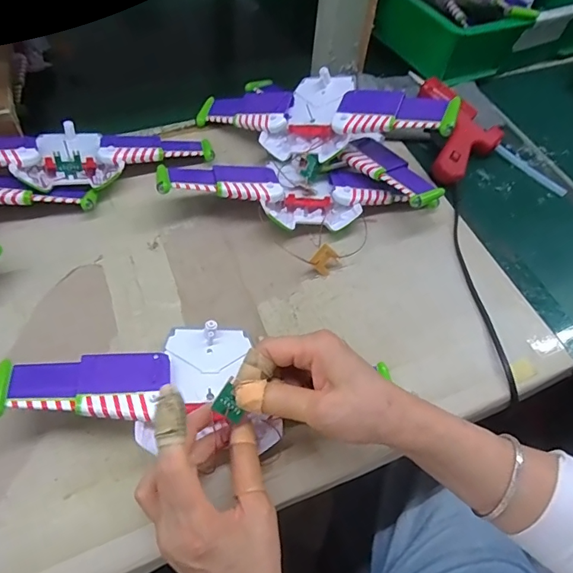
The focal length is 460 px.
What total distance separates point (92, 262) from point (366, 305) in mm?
266

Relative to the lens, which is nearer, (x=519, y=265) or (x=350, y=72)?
(x=519, y=265)

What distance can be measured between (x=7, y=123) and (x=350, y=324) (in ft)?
1.34

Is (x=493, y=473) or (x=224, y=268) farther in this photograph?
(x=224, y=268)

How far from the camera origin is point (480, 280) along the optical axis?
458mm

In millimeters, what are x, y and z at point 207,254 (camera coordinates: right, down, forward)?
(-78, -32, 455)

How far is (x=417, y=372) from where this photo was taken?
1.314 ft

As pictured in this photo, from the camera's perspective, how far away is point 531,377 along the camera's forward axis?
0.40m

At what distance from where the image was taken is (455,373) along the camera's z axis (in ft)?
1.32

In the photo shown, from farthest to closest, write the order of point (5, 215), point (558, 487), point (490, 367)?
point (5, 215)
point (490, 367)
point (558, 487)

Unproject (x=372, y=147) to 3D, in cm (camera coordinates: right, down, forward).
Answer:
(9.6, -15.5, 51.0)

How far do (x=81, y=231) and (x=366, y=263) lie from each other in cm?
28.9

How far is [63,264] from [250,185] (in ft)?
0.64

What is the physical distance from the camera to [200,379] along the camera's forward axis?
0.36 m

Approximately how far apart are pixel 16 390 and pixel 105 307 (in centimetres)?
11.1

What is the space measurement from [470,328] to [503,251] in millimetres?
111

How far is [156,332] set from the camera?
0.40 m

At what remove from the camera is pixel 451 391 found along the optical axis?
0.39 metres

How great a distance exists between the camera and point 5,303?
0.41 metres

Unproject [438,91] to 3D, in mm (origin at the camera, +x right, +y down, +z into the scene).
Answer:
(187, -239, 562)

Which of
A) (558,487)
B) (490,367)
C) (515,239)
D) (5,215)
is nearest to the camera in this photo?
(558,487)

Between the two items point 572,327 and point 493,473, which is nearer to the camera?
point 493,473

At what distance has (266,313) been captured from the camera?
0.42m
